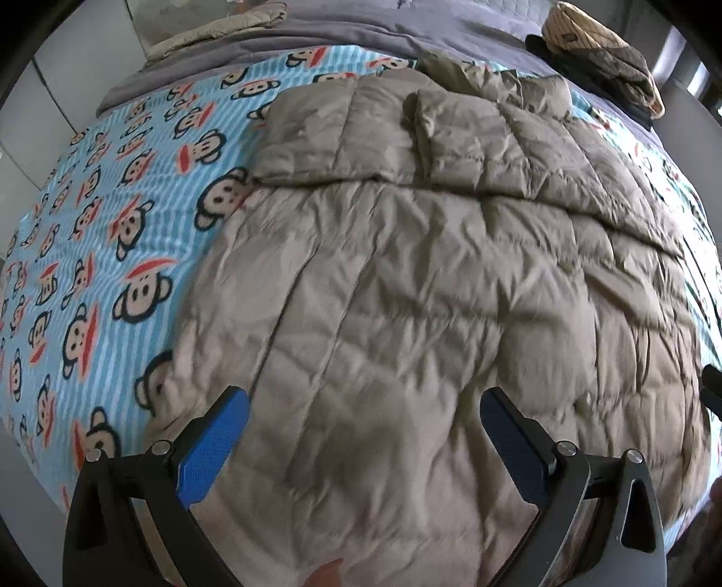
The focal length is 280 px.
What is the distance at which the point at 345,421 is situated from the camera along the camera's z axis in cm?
14.1

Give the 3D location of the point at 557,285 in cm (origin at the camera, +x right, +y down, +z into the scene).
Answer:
(13.6, -1.7, 16.2)

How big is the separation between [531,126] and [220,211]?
32.9 cm

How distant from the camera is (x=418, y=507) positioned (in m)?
0.117

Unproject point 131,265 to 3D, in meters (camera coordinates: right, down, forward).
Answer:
(-0.240, -0.045, 0.212)

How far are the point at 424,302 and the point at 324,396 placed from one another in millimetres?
80

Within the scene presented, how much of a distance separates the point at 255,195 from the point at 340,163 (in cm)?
7.7

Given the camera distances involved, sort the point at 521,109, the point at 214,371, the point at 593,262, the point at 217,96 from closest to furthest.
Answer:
the point at 214,371
the point at 593,262
the point at 521,109
the point at 217,96

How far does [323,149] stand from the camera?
0.214 m

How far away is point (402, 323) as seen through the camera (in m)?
0.164

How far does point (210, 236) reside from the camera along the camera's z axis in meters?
0.227

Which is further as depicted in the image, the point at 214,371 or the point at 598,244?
the point at 598,244

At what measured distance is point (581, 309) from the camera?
0.156m

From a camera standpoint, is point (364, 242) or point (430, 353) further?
point (364, 242)

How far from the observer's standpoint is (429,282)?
0.168 meters

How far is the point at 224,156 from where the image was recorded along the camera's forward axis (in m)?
0.253
